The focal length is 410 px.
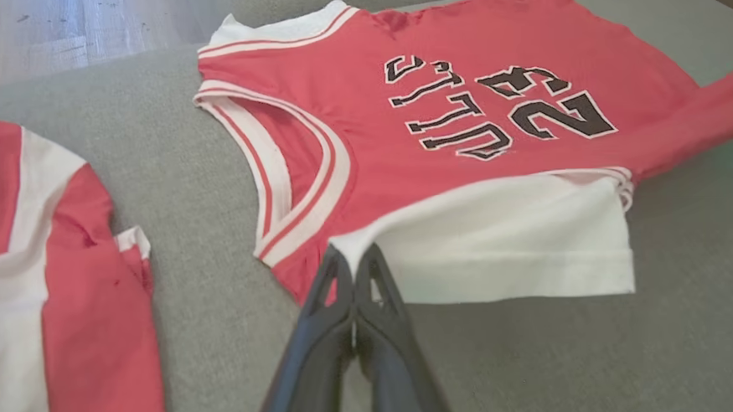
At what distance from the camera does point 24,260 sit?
0.192 metres

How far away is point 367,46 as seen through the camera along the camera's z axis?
35.3 centimetres

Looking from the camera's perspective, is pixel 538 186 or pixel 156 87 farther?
pixel 156 87

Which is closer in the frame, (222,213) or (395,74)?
(222,213)

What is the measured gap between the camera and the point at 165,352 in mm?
190

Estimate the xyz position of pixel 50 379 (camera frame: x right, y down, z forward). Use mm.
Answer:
(-131, 72, 159)

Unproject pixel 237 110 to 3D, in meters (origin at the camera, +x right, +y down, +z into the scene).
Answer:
(-0.095, -0.070, 0.299)

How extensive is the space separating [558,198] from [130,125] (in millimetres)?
277

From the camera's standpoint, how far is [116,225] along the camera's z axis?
9.00 inches

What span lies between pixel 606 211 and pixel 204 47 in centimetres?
32.4

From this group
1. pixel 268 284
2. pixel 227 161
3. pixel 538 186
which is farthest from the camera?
pixel 227 161

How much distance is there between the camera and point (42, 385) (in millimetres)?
157

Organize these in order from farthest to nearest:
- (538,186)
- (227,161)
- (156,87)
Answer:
(156,87) → (227,161) → (538,186)

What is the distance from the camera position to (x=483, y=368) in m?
0.207

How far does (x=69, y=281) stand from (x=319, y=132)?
0.544ft

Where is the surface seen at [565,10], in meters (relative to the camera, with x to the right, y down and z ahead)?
(0.218, -0.215, 0.459)

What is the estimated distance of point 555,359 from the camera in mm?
215

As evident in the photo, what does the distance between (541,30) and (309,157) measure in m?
0.295

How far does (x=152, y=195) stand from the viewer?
24.4 centimetres

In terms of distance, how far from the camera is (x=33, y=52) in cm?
92.2

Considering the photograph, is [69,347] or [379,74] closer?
[69,347]

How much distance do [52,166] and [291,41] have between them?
0.704 feet

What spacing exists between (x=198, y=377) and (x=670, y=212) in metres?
0.314
